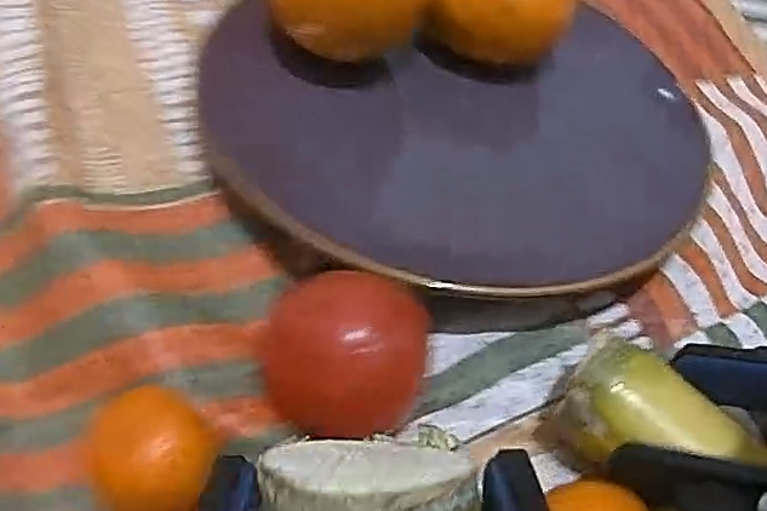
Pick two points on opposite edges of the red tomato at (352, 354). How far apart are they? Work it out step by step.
True size ≈ 4.3 cm
Edges: (260, 349), (425, 358)
Size in pixels = sqrt((425 - 260)^2 + (358 - 349)^2) = 165 px
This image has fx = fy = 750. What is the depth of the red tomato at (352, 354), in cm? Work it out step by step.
Depth = focal length * true size / size in pixels = 750 * 4.3 / 165 = 19.5 cm
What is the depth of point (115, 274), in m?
0.204
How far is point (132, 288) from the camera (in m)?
0.204
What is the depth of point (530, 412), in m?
0.213
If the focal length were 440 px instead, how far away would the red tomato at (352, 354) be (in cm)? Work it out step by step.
Depth = focal length * true size / size in pixels = 440 * 4.3 / 165 = 11.5 cm
